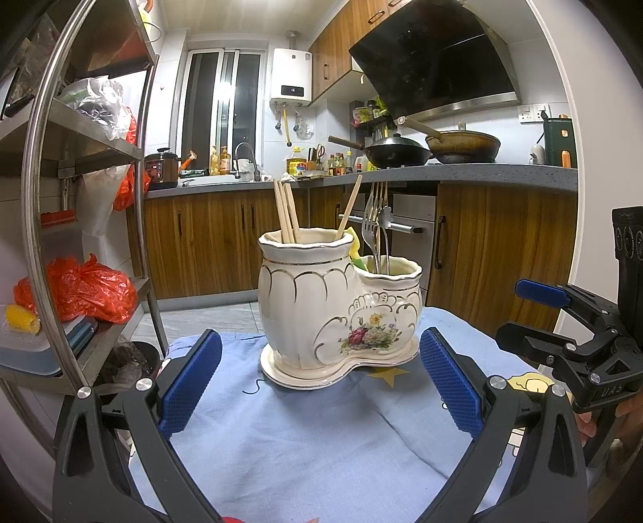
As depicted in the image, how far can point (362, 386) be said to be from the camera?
23.1cm

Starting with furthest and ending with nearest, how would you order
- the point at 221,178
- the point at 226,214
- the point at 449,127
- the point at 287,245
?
the point at 221,178 > the point at 226,214 > the point at 449,127 > the point at 287,245

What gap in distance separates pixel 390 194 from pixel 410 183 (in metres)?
0.086

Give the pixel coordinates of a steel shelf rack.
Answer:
(32, 171)

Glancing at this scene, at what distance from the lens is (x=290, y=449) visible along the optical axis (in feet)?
0.506

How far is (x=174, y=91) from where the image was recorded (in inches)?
53.99

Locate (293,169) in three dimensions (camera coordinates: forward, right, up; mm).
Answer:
(1877, -195, 757)

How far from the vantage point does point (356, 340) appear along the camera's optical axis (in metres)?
0.226

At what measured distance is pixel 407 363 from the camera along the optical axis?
26.7cm

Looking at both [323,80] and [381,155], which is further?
[323,80]

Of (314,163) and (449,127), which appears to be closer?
(449,127)

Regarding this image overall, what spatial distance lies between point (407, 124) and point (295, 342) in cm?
74.7

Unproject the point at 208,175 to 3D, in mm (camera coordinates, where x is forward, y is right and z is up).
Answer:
(1820, -909, 735)

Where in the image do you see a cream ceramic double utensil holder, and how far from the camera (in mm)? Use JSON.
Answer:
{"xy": [338, 306], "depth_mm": 198}

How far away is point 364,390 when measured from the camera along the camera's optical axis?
0.224m

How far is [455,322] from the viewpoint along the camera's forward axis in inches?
13.64

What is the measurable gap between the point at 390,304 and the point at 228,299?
1.496 metres

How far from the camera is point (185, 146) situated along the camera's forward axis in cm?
174.3

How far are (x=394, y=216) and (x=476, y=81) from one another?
816 mm
